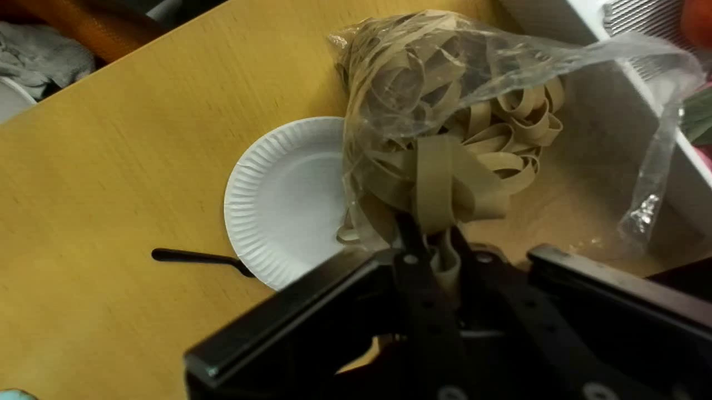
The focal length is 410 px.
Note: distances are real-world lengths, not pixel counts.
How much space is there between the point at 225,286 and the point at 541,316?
0.457 meters

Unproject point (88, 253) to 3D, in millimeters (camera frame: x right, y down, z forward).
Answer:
(-313, 61, 479)

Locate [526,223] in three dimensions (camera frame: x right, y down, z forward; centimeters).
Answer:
(18.6, 2.4, 44.3)

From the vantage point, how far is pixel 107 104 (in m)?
0.404

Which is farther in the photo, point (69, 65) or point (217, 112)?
point (69, 65)

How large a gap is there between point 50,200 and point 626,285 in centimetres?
53.3

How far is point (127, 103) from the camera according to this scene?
1.324 feet

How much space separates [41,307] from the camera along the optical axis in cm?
51.6

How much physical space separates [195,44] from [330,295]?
1.154 feet

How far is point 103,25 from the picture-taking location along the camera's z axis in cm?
47.9

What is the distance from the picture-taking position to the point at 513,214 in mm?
440

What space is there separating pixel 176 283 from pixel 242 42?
0.971ft

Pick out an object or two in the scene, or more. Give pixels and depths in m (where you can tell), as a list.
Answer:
- white paper plate (292,202): 0.446 m
- plastic bag (400,109)

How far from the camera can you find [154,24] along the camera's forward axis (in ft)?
1.903

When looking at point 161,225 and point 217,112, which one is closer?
point 217,112

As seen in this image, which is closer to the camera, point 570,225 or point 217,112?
point 217,112

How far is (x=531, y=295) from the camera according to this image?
0.333 ft

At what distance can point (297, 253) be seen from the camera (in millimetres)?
472
